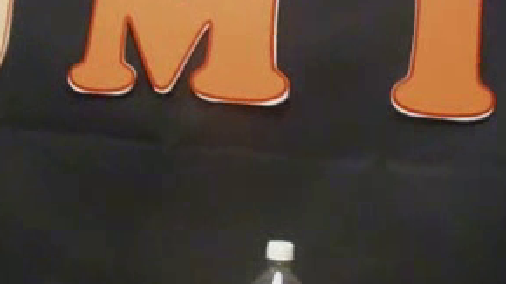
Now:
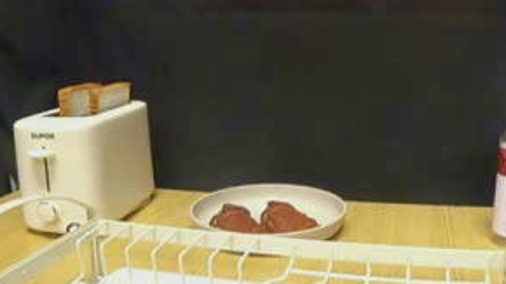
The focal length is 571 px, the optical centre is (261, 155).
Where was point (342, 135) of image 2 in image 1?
[120, 261]
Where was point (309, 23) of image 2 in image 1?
[102, 149]
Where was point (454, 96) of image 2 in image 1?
[235, 233]
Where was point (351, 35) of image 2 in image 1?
[136, 161]
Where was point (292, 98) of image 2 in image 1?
[74, 220]
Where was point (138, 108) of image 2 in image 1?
out of view
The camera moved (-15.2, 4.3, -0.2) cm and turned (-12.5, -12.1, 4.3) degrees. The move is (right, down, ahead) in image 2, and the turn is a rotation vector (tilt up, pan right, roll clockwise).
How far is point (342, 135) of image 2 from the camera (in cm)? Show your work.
Match in image 1: (120, 261)
Lens distortion: too large to triangulate
Estimated depth ≈ 89.4 cm
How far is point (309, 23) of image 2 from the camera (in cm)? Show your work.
Match in image 1: (102, 149)
Lens distortion: too large to triangulate
Estimated depth ≈ 87.1 cm
